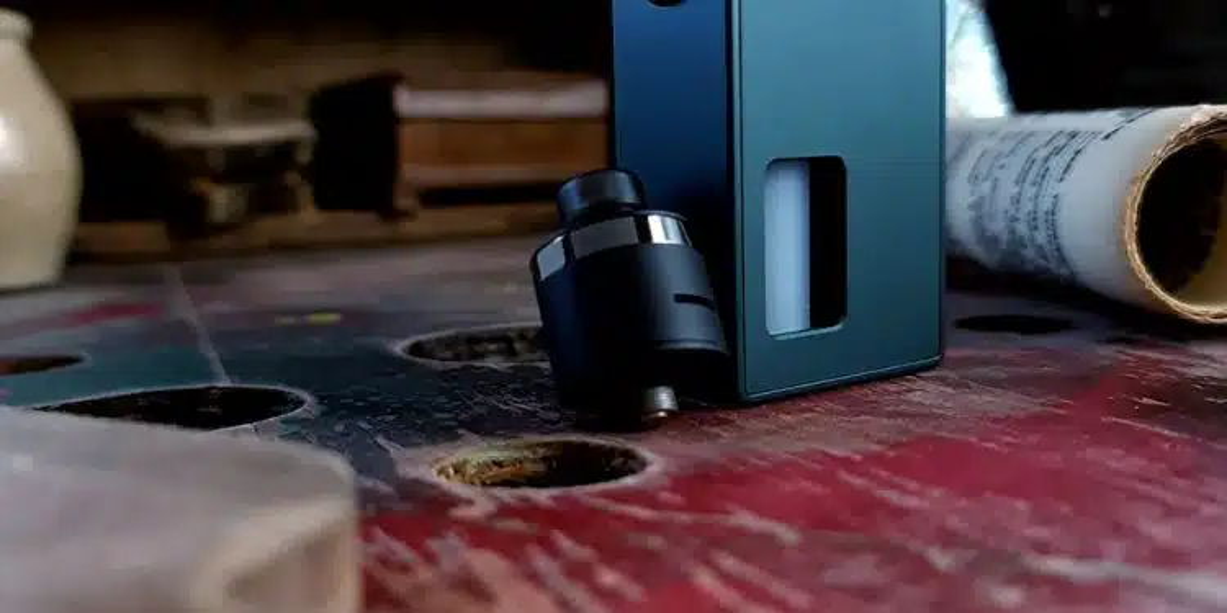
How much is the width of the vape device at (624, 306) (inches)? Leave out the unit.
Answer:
1.0
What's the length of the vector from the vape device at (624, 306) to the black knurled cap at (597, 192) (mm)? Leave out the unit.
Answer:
22
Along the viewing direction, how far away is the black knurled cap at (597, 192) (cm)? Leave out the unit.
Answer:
31.3
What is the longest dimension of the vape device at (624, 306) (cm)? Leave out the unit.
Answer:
3.8
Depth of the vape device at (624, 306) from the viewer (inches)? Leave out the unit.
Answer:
11.8
